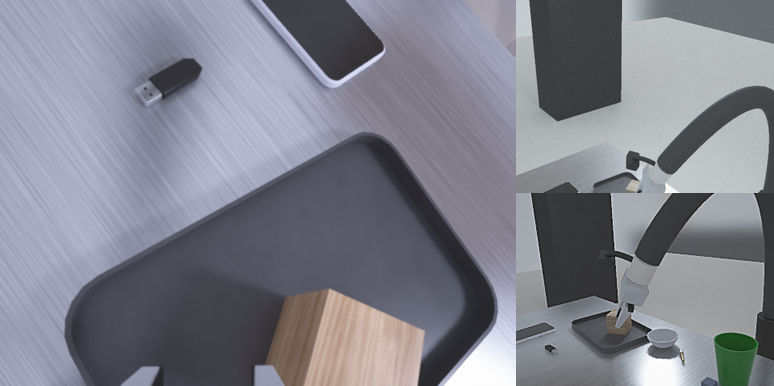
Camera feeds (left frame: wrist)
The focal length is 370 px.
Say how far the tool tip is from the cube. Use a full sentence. The distance from the fingertips to the cube is 2.4 inches.
